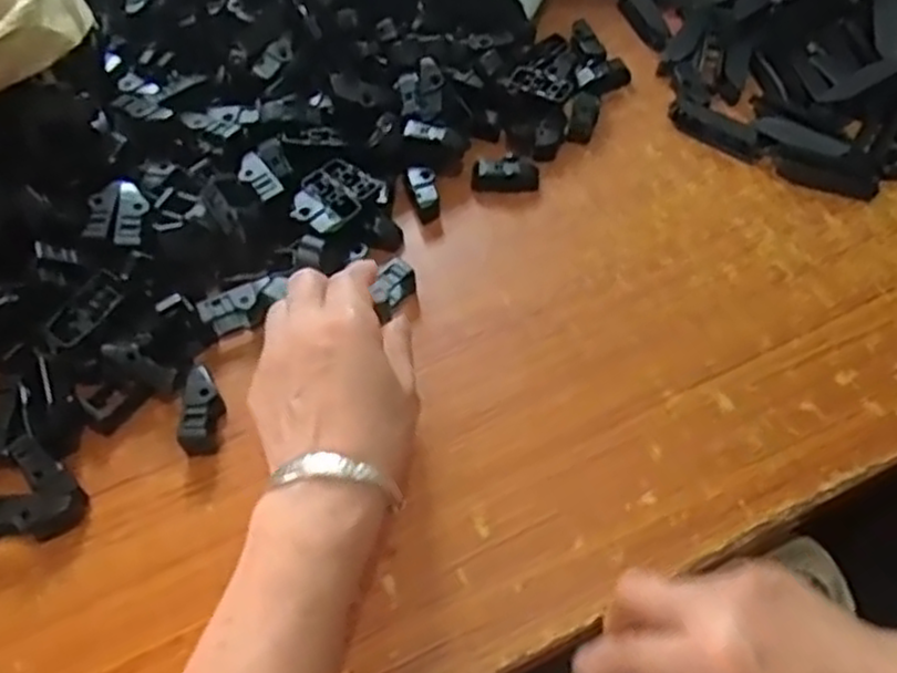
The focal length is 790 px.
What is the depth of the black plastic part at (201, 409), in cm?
45.6
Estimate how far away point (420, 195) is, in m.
0.54
